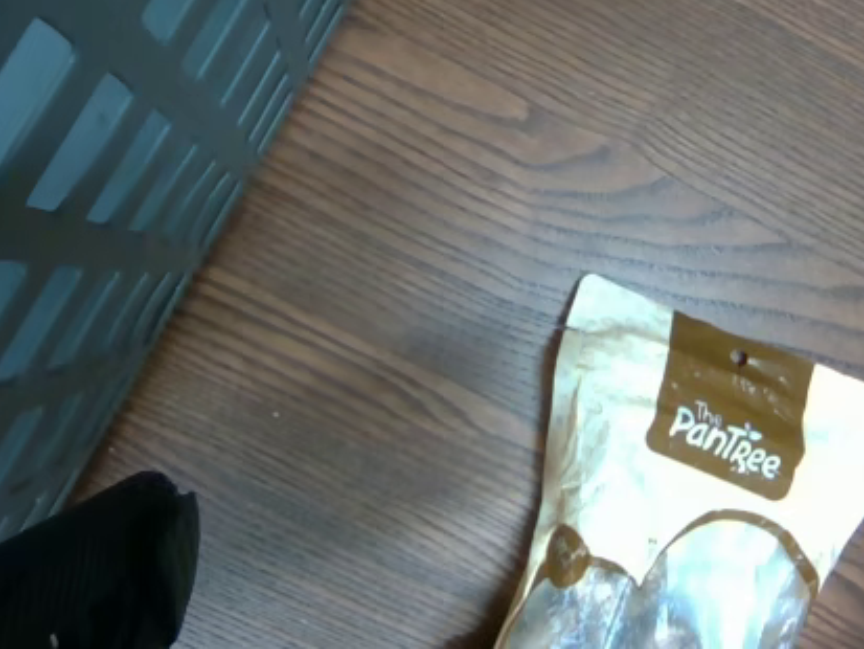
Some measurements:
Input: To centre the packet at 722,440 in view, should the wrist camera pan right or left?
A) right
B) left
Output: A) right
Input: Is the claim 'the packet at 722,440 is not on the right side of the photo' correct?
A) yes
B) no
Output: B) no
